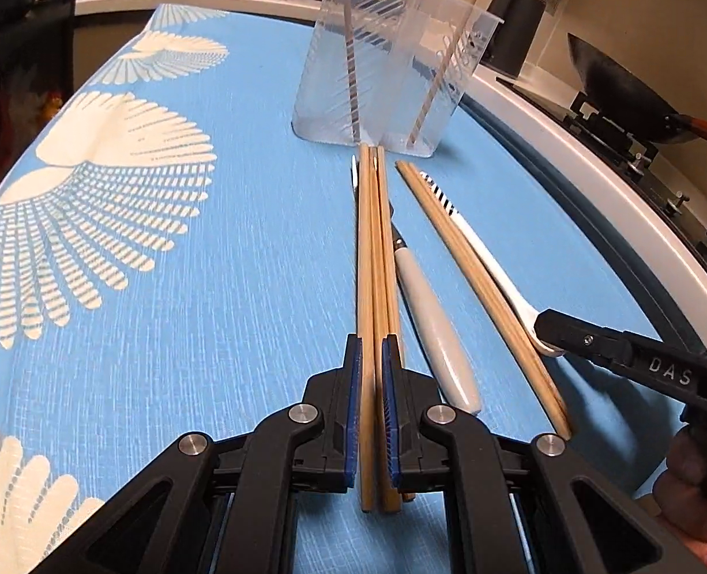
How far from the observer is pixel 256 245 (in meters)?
0.182

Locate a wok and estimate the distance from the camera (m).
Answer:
[627, 94], 0.402 m

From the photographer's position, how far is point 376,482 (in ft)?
0.375

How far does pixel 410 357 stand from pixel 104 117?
0.955 feet

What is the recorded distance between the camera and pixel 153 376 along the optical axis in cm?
12.0

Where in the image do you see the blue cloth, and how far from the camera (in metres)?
[154, 284], 0.146 metres

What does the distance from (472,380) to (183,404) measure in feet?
0.393

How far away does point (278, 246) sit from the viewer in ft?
0.612

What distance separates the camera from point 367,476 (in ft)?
0.376

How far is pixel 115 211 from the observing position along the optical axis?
0.164 metres

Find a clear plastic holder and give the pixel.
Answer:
[396,60]

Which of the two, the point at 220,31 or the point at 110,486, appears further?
the point at 220,31

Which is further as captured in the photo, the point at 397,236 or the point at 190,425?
the point at 397,236

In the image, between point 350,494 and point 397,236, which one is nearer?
point 350,494

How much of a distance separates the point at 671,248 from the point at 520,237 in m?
0.195

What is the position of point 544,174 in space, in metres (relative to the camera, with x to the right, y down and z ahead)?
(0.256, -0.148, 0.409)

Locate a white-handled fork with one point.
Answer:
(433, 319)

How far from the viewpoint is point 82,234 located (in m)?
0.146

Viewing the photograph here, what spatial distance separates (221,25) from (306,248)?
53.3 centimetres

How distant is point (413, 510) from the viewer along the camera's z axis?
113 mm

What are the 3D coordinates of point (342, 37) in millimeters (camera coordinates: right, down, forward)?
(-11, -184, 216)
